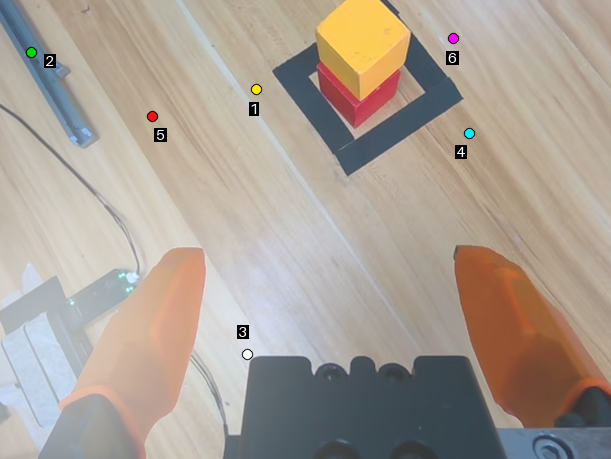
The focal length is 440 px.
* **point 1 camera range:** 33.6 centimetres
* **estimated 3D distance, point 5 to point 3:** 19.7 centimetres
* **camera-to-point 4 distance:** 31.3 centimetres
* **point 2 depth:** 34.5 centimetres
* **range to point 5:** 34.3 centimetres
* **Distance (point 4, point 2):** 34.4 centimetres
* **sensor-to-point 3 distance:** 31.3 centimetres
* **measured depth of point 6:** 32.3 centimetres
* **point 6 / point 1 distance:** 15.3 centimetres
